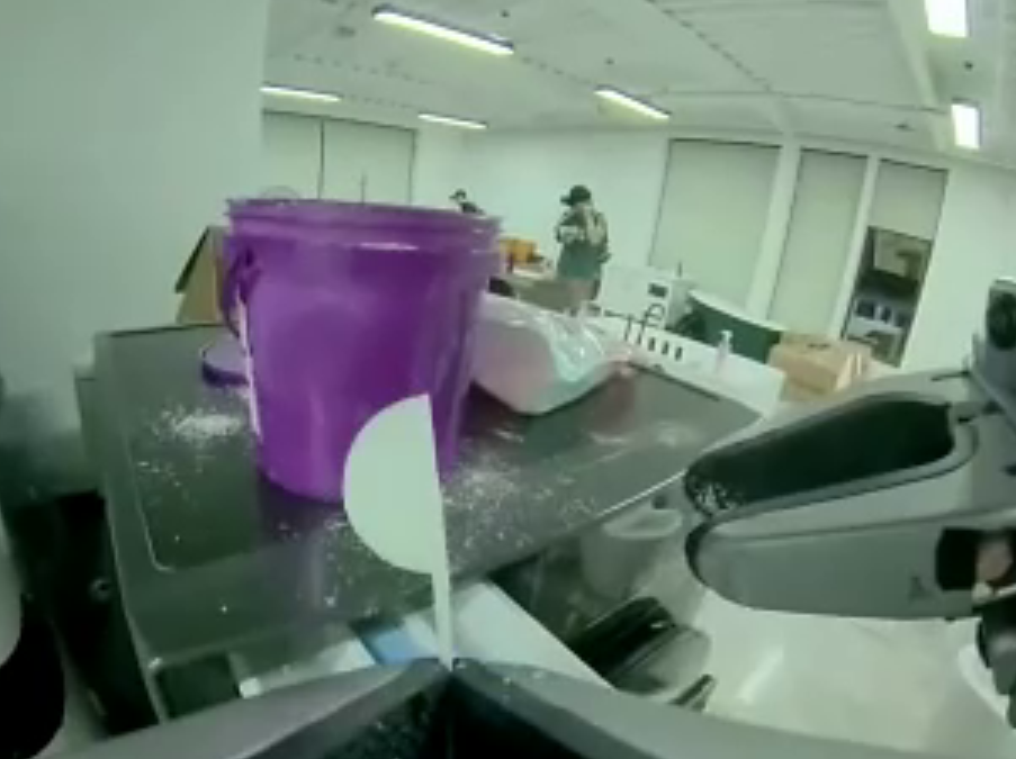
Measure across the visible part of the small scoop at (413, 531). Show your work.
Actual size ~ 2.3 cm
Edges: (358, 540), (445, 527)
Size in the image = sqrt((445 - 358)**2 + (540 - 527)**2) = 88 px
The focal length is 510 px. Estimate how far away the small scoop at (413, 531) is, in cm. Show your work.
Depth = focal length * actual size / size in the image = 510 * 2.3 / 88 = 13.3 cm
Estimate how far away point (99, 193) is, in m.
1.178
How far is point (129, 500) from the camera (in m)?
0.268
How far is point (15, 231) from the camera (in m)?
1.026
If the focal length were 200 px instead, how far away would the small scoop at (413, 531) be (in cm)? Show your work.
Depth = focal length * actual size / size in the image = 200 * 2.3 / 88 = 5.2 cm
